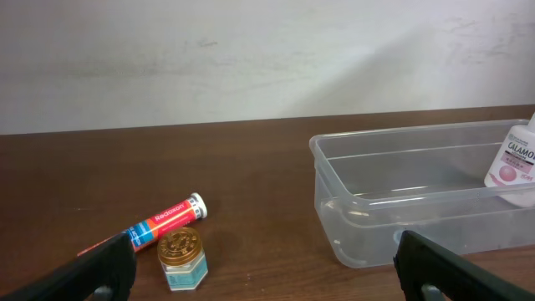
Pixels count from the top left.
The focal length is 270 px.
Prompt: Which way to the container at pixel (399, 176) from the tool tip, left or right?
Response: Right.

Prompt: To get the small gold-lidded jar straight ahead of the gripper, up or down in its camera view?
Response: Down.

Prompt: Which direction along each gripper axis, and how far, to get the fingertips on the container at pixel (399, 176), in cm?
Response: Right by 18.2 centimeters, then down by 12.4 centimeters, then forward by 25.1 centimeters.

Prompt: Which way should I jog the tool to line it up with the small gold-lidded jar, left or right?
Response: Left.

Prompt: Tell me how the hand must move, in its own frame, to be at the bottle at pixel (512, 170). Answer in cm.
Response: Right by 30.8 centimeters, then down by 10.0 centimeters, then forward by 22.4 centimeters.

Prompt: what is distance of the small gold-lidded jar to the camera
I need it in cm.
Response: 25.4 centimeters.

